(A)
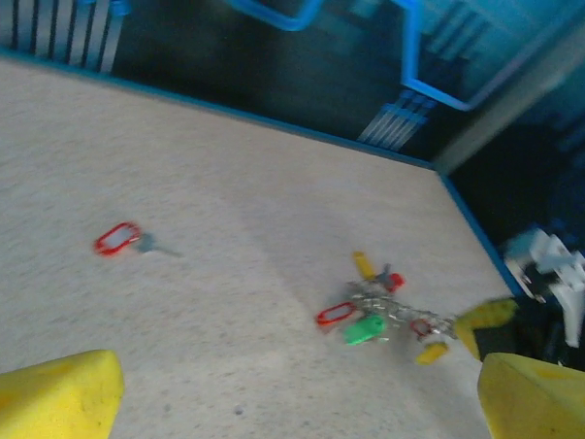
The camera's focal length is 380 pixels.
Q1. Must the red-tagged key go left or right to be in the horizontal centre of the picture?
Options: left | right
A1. right

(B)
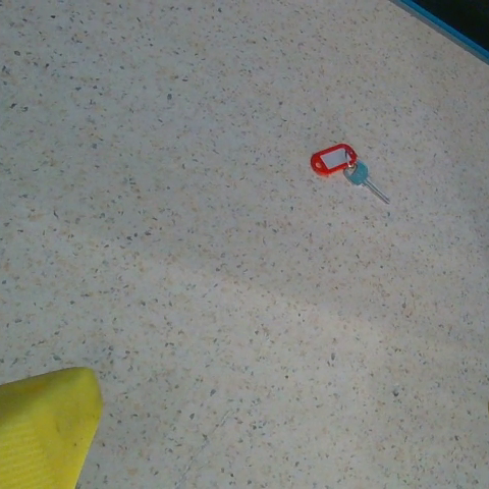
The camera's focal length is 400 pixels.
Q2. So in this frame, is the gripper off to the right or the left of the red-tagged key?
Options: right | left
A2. left

